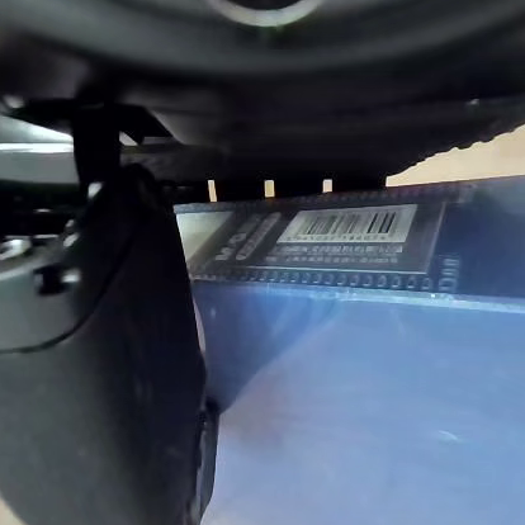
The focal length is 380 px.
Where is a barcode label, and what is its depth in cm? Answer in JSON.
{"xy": [364, 225], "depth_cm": 8.1}
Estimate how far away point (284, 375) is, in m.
0.08
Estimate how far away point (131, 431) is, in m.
0.06
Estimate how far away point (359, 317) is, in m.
0.07
